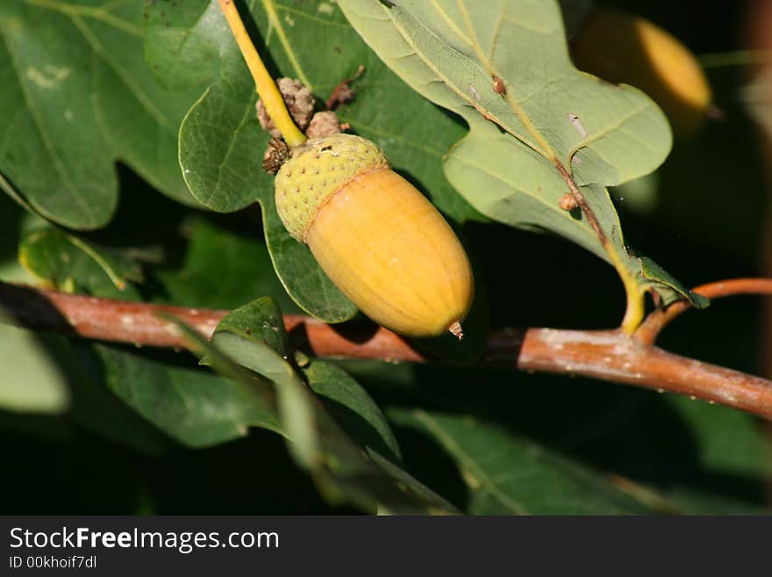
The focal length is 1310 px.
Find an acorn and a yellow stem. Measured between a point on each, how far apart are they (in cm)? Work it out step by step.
Acorn: pixel (375, 235), depth ≈ 14.6 cm
Yellow stem: pixel (631, 294), depth ≈ 16.9 cm
Difference in the image plane ≈ 3.3 cm
Depth difference = 16.9 - 14.6 = 2.3 cm
Total distance = √(difference in the image plane² + depth difference²) = √(3.3² + 2.3²) = 4.0 cm
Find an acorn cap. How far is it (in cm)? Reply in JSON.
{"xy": [320, 176], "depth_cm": 15.0}
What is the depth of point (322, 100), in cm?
16.9
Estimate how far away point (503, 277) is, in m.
0.215
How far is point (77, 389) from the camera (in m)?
0.222
